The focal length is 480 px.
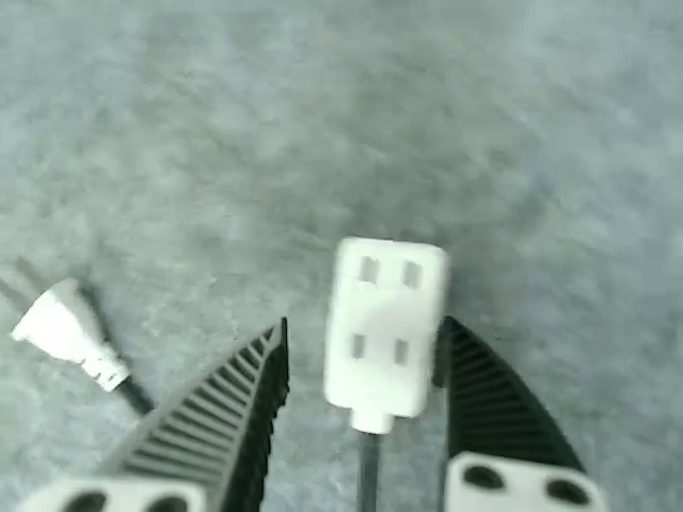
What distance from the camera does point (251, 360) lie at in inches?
4.18

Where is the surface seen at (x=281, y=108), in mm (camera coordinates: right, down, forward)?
(-15, -43, 147)

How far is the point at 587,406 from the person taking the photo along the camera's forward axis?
135 millimetres

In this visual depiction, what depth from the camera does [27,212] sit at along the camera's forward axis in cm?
16.4

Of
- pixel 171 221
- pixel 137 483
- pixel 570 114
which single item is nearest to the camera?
pixel 137 483

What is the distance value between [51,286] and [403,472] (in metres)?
0.127

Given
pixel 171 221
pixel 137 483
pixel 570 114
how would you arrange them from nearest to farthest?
pixel 137 483
pixel 570 114
pixel 171 221

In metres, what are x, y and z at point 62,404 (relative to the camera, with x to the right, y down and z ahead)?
(-0.089, 0.052, 0.162)

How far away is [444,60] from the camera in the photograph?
5.52 inches

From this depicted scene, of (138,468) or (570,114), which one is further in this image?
(570,114)

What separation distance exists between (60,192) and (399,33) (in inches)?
4.70

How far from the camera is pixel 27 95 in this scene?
16.3 centimetres

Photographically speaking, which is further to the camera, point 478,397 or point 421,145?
point 421,145

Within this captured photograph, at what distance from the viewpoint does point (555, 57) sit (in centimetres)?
13.2

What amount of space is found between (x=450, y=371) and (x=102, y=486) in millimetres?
66

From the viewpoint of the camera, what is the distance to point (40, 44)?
162mm

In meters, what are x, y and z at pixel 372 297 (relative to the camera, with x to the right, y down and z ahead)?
(0.012, 0.013, 0.135)

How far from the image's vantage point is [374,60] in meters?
0.143

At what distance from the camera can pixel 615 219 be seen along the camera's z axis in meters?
0.134

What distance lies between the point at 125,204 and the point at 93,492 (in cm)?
10.4

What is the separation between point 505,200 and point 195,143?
9.5cm

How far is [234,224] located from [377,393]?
0.216 ft

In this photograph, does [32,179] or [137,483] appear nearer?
[137,483]
